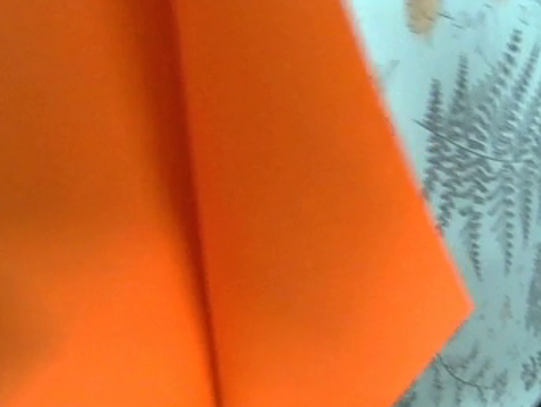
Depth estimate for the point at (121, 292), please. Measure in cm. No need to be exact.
The camera is 12 cm from the point at (121, 292).
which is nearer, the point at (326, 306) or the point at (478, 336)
The point at (326, 306), I think.
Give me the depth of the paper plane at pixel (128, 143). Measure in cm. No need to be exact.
Roughly 12 cm.
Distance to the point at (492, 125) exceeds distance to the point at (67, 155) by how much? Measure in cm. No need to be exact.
Estimated 14 cm.
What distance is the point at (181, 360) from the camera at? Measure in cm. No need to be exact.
The point at (181, 360) sits about 13 cm away.
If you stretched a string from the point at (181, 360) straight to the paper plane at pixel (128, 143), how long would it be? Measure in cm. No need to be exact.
Roughly 5 cm in a straight line.
